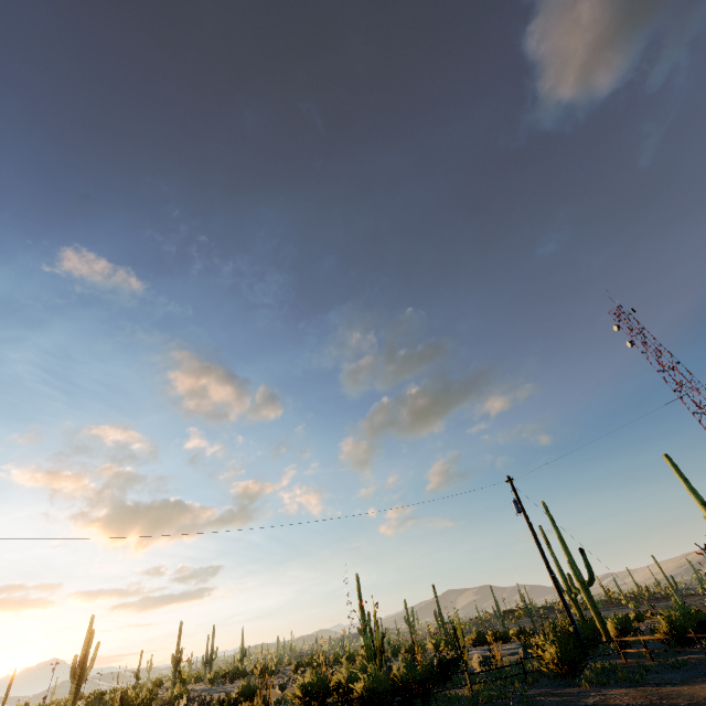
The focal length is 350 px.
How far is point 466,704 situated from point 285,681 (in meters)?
33.6

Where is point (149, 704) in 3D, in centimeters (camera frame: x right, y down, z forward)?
(-1393, 2404, 2416)

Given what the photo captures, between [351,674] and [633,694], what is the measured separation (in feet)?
43.0

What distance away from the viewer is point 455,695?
47.3ft

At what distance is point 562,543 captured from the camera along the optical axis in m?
26.5

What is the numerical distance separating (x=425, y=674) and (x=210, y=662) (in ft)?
286

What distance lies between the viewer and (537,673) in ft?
52.8

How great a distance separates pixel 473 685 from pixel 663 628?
33.9 ft

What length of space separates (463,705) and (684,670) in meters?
8.43

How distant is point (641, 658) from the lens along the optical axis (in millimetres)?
16844

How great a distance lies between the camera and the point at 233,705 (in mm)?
20219

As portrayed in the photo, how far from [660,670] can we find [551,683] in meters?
4.03

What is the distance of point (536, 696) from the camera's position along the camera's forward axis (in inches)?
490

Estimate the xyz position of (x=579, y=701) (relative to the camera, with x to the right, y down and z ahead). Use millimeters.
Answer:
(7029, 10791, 10945)

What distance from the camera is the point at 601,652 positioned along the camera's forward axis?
1909 centimetres

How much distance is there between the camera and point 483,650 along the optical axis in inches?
1531

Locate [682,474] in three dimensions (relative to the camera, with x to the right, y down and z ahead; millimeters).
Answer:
(21455, 7942, 23000)

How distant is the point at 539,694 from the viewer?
42.0ft
